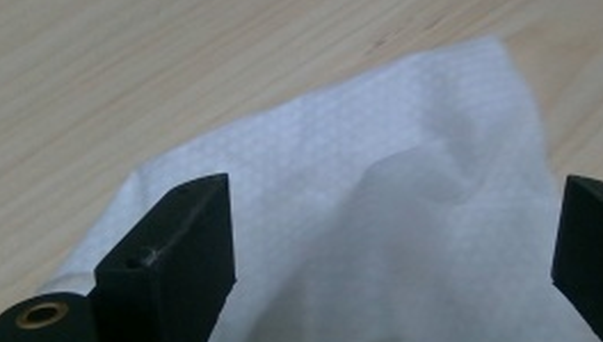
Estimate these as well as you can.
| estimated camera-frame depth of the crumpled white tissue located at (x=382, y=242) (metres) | 0.13 |
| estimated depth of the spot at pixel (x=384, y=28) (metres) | 0.17 |
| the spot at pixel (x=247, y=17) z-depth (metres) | 0.18 |
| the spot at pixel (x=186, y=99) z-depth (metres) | 0.17 |
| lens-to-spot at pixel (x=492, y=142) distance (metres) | 0.13 |
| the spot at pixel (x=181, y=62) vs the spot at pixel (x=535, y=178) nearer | spot at pixel (x=535, y=178) |
